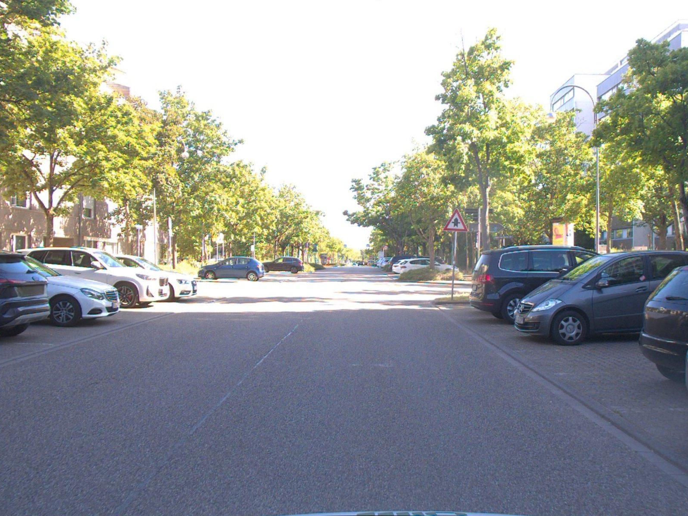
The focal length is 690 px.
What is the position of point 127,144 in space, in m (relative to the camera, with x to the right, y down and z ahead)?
(-8.33, -4.15, 27.09)

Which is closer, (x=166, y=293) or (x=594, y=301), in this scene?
(x=594, y=301)

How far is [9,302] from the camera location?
38.8ft

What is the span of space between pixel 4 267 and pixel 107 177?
14.4m

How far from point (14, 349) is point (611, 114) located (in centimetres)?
1630

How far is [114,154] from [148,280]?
11.8 meters

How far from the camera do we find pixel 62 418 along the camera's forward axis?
6734 millimetres

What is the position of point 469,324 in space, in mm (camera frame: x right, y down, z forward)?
(2976, 1484, 16326)

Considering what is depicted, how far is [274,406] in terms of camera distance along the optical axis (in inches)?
283

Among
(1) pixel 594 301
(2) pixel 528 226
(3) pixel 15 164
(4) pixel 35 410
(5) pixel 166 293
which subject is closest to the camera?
(4) pixel 35 410

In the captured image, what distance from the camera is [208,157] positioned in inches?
1668

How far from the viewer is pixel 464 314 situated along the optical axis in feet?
62.5

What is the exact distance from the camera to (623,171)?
30.5m

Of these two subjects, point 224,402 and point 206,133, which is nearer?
point 224,402

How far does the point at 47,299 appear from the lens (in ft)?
41.8

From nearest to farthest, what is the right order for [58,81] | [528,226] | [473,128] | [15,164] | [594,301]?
[594,301] → [58,81] → [473,128] → [15,164] → [528,226]

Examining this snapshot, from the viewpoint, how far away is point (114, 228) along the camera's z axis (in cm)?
4331

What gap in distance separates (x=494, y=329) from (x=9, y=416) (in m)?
10.4

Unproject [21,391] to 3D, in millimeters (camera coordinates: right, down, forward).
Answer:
(-3691, 1454, 8135)

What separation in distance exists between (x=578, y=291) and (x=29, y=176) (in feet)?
73.6

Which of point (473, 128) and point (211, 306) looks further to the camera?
point (473, 128)

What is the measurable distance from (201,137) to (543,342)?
33.8 m

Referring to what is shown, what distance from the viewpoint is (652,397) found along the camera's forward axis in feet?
25.1
